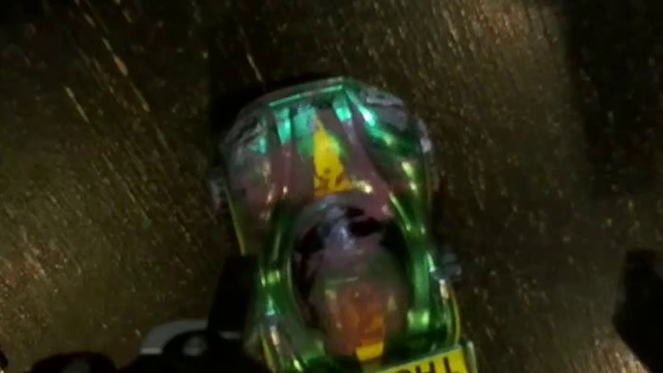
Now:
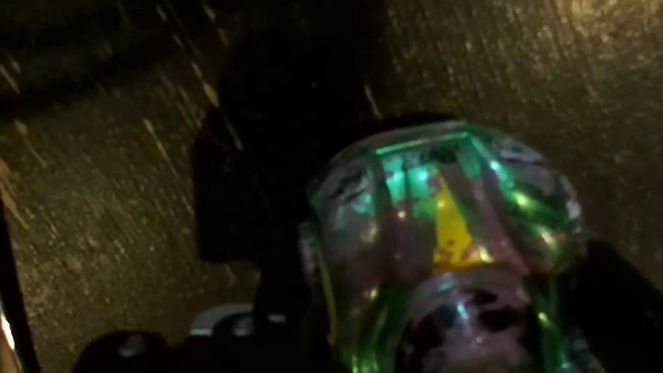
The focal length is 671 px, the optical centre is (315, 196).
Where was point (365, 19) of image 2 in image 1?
[244, 0]
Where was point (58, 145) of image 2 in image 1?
out of view
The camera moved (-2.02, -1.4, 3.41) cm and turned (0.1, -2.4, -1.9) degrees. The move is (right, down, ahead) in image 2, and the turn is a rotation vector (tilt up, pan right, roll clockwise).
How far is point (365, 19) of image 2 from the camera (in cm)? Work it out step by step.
Same point in image 1: (244, 0)
Lens distortion: small
With the camera's turn undone = (244, 0) rotated by (-0.1, 2.4, 1.9) degrees = (279, 0)
Disparity in x = 279 − 365 = -86 px
Pixels from centre = 279 − 315 = -36 px
Depth = (focal length × move right − pixels from centre × move ahead) / disparity = (671 × (-2.02) − (-36) × 3.41) / (-86) = (-1355.42 − (-122.76)) / (-86) = -1232.66 / (-86) = 14.3 cm
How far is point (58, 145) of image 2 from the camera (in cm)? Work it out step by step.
Same point in image 1: out of view, so can't triangulate
Depth by eye ≈ 14.8 cm
